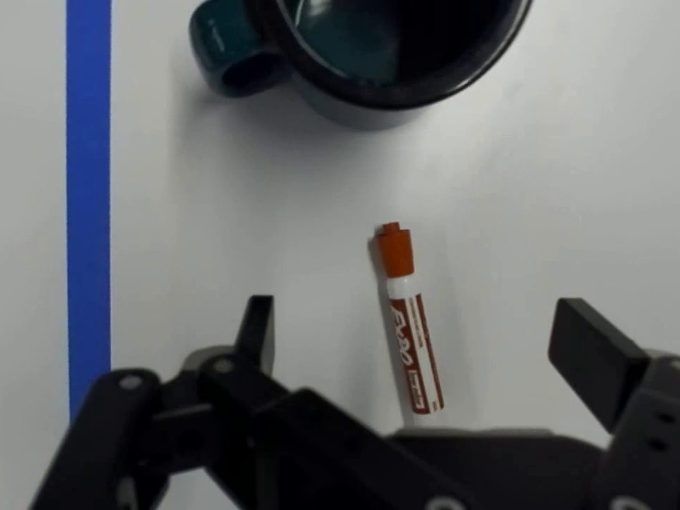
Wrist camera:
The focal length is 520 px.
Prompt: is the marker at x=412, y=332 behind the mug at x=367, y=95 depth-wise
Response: Yes.

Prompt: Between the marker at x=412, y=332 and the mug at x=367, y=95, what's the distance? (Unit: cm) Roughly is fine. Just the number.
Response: 14

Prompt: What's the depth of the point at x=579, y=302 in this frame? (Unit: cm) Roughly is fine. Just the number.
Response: 15

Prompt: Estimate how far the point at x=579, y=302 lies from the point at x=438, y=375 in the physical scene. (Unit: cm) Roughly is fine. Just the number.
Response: 16

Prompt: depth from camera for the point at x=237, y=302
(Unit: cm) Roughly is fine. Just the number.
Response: 29

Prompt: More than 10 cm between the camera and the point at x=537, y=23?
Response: Yes.

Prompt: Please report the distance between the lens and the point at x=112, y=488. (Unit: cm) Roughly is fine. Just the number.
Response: 8

